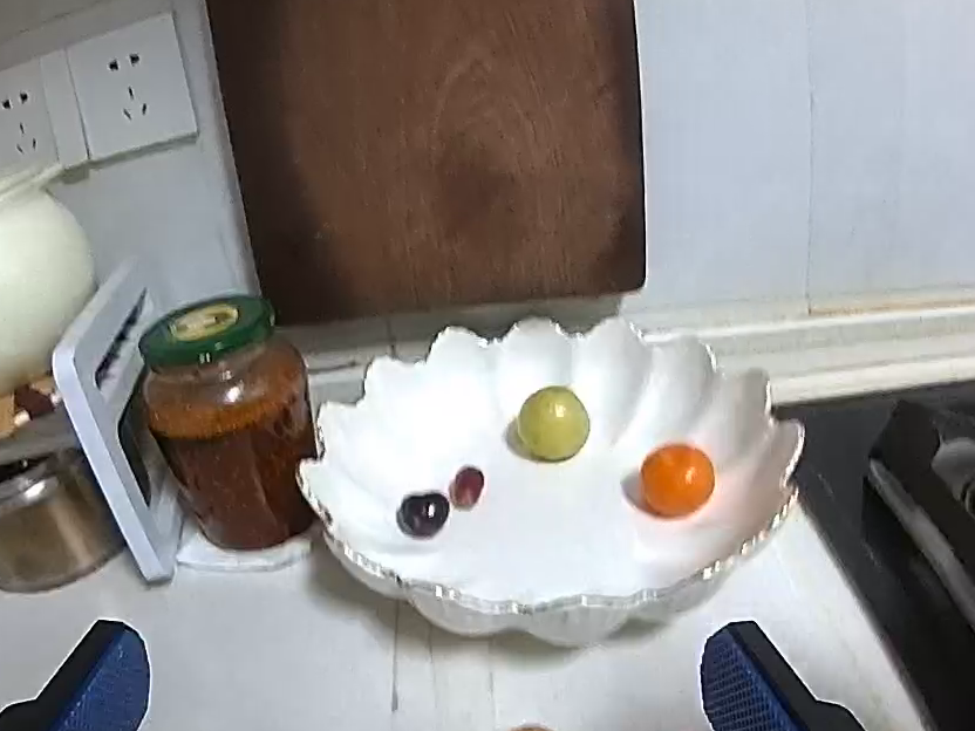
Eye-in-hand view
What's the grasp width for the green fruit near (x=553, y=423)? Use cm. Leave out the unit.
5.1
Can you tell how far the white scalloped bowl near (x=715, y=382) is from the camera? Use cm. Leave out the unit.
44.6
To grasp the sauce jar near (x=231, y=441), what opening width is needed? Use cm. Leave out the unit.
9.5
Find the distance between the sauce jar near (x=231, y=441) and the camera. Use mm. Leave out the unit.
396
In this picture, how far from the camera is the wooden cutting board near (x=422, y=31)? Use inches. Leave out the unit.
15.6
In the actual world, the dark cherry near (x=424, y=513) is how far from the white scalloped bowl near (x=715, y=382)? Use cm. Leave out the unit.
20.9
